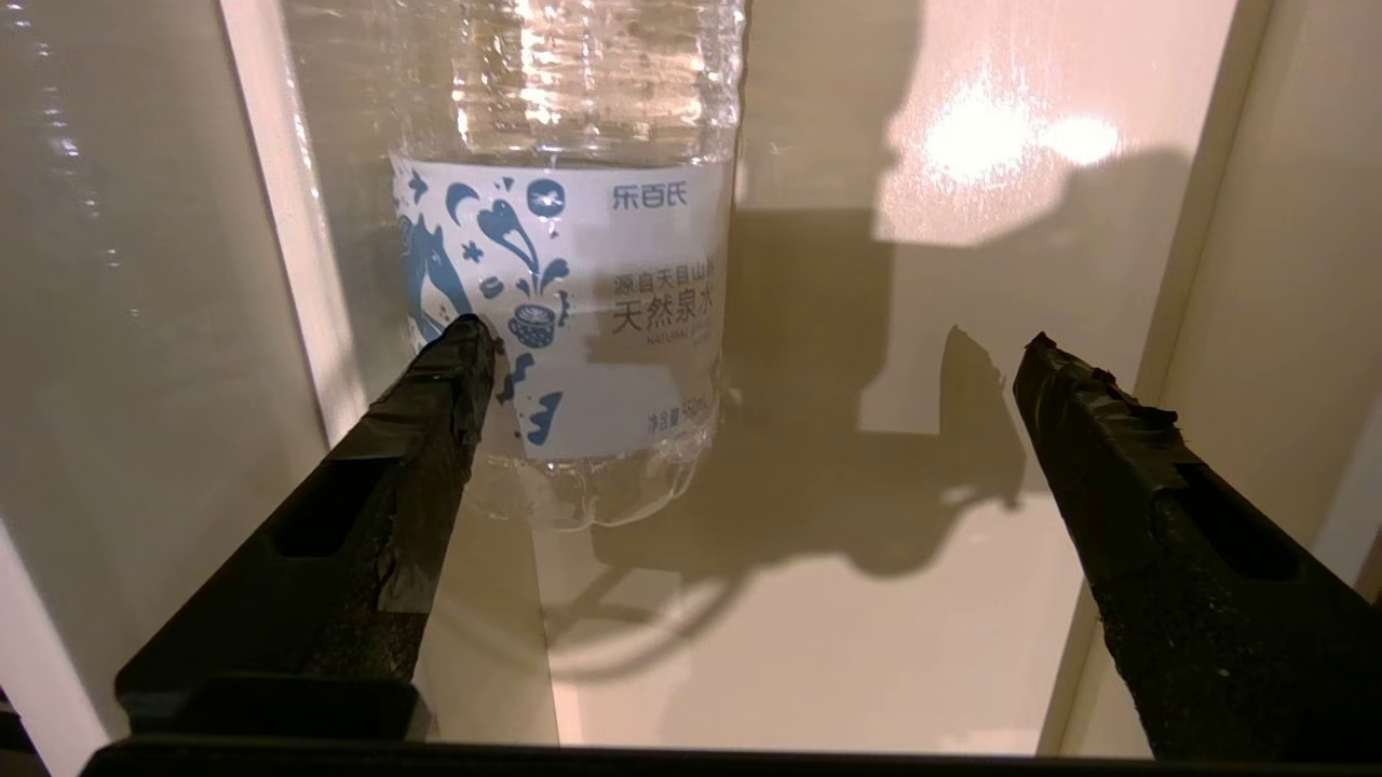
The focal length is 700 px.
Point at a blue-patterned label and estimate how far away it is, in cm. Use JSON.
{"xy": [568, 251], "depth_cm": 12.7}
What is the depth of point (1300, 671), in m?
0.065
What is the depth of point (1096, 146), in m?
0.146
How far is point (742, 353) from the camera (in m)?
0.178
